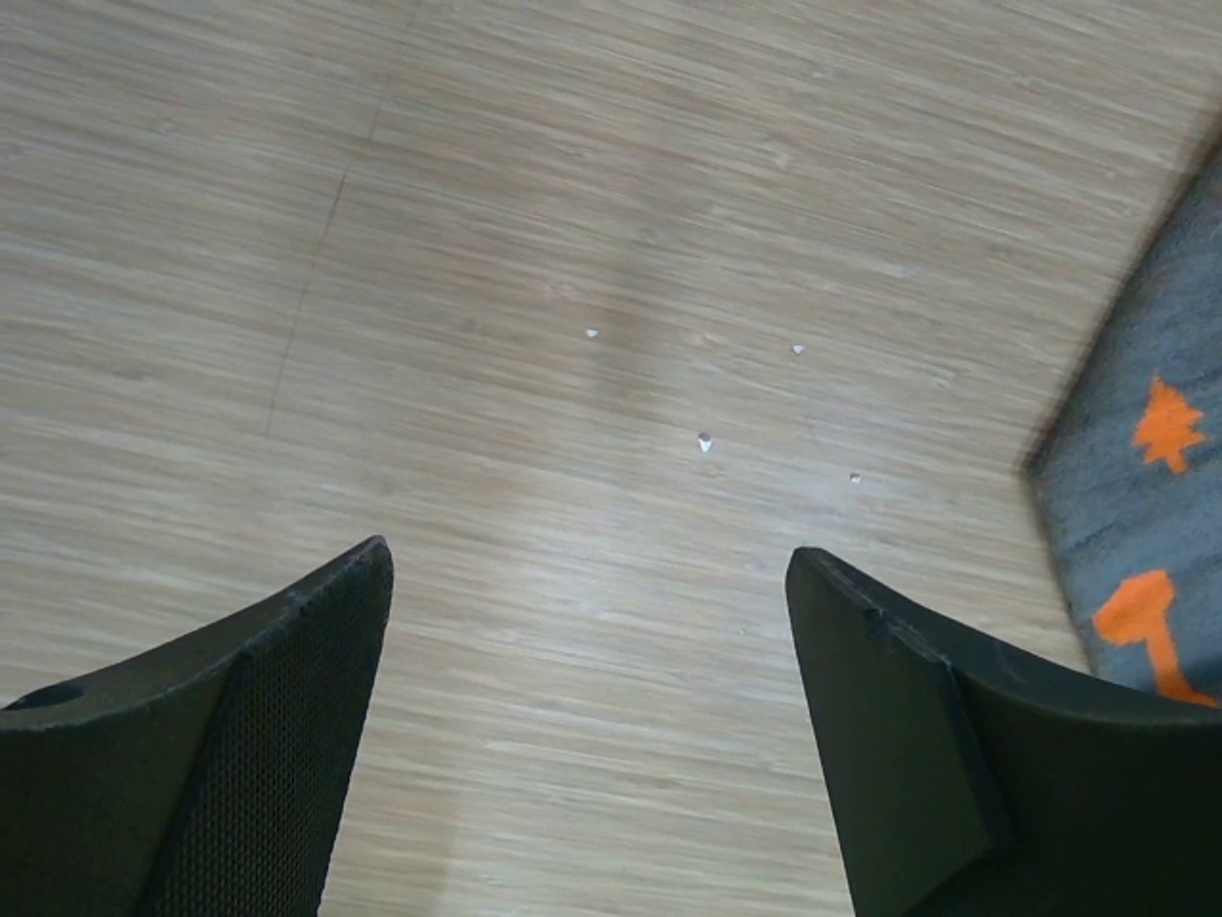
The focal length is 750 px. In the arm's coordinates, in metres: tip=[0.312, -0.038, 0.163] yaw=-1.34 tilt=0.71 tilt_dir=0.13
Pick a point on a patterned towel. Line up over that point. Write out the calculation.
Patterned towel: at (1127, 467)
Going straight down, the gripper lands at: (568, 444)
Offset right in the image ≈ 0.233 m
Offset up in the image ≈ -0.011 m
Image right, in the arm's axes = (cos(yaw), sin(yaw)) = (cos(-1.34), sin(-1.34)) = (0.229, -0.973)
Image up, in the arm's axes = (-sin(yaw), cos(yaw)) = (0.973, 0.229)
Move = offset right * image right + offset up * image up = 0.233 * (0.229, -0.973) + (-0.011) * (0.973, 0.229) = (0.043, -0.229) m
Target = tip + move = (0.312, -0.038) + (0.043, -0.229) = (0.355, -0.267) m
Distance to move = sqrt(0.043^2 + (-0.229)^2) = 0.233 m
Lined up already (within 0.02 m)? 0.233 >= 0.02, so no
